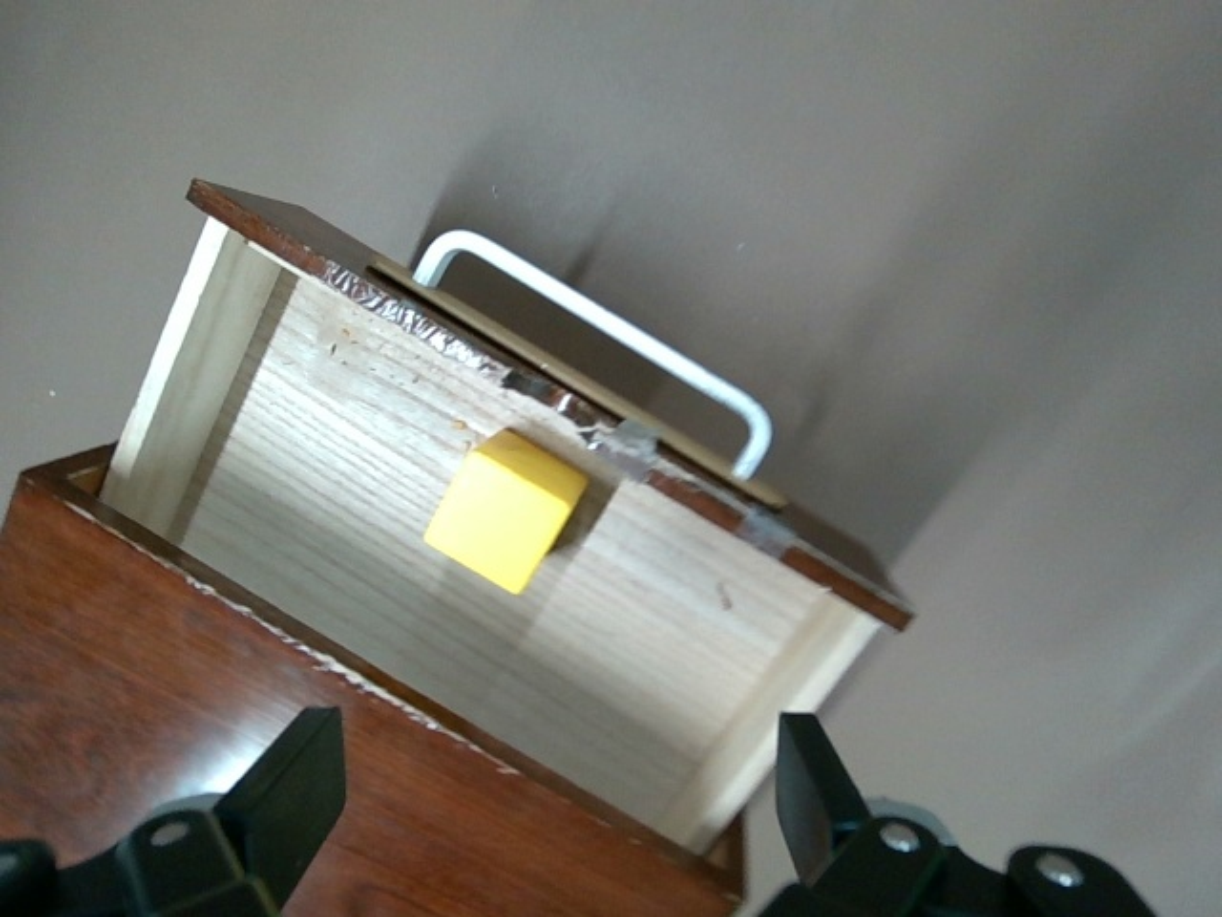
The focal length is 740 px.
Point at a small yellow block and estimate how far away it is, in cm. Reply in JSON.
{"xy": [503, 514], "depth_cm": 31.5}
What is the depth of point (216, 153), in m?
0.46
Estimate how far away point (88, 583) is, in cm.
30.6
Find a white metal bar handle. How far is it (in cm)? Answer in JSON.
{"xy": [451, 243], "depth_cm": 30.9}
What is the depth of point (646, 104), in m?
0.42
